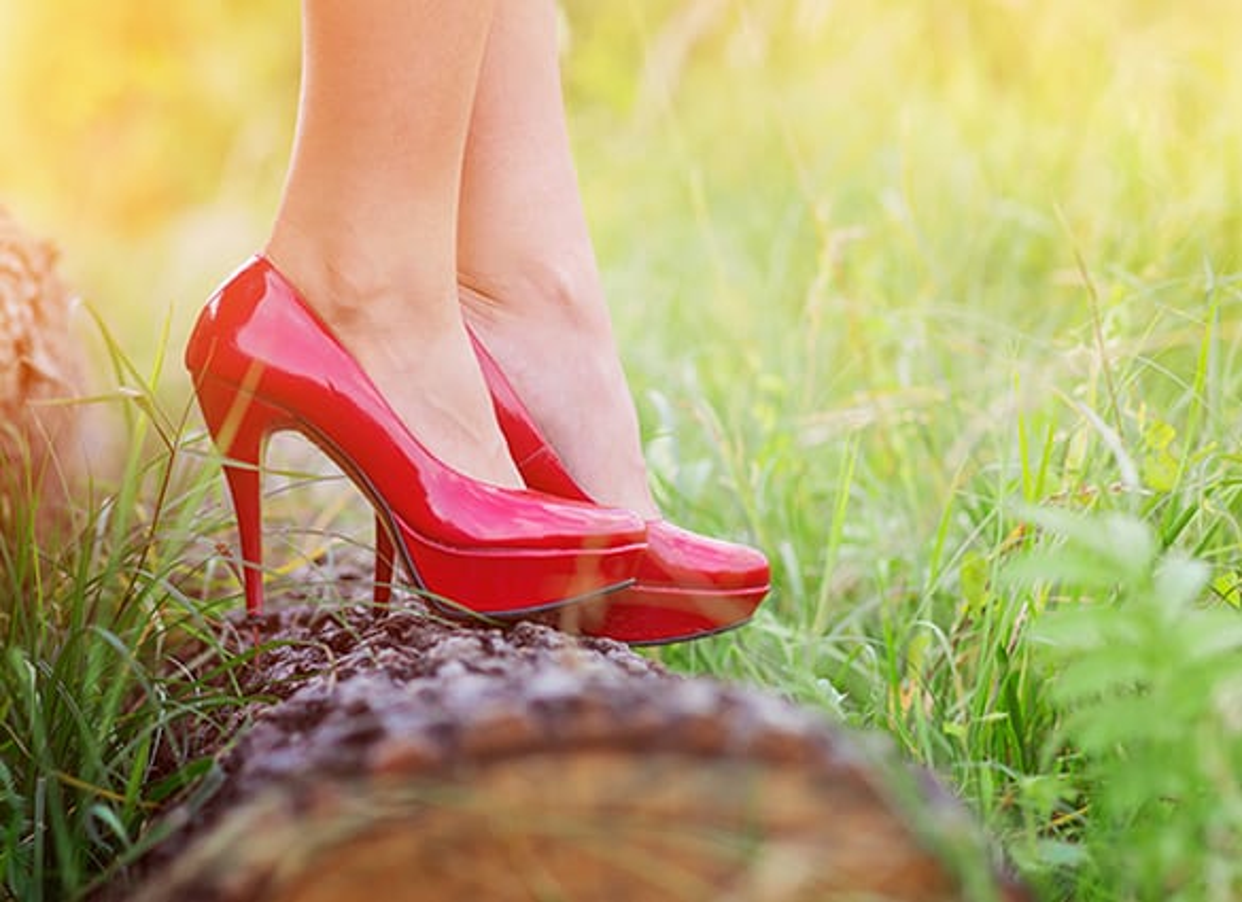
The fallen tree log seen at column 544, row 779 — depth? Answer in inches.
approx. 29.3 in
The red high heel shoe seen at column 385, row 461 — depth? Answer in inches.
approx. 42.5 in
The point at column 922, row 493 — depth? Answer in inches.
approx. 52.4 in
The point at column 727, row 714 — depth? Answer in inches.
approx. 29.6 in
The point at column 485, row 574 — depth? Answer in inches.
approx. 42.1 in
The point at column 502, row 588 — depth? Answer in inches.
approx. 42.0 in
